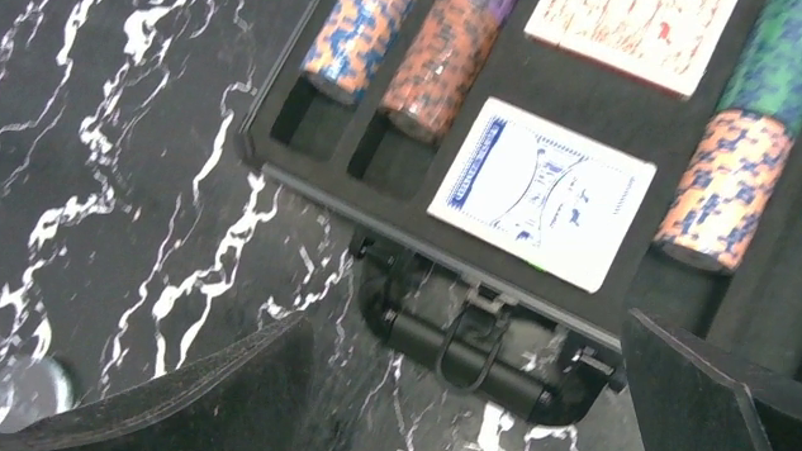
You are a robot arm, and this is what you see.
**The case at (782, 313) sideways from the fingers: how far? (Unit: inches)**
6.3 in to the right

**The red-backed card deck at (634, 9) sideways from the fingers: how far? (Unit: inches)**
3.5 in to the right

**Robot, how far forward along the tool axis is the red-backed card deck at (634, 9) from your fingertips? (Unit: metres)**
0.186 m

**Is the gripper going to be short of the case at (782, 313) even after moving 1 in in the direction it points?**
yes

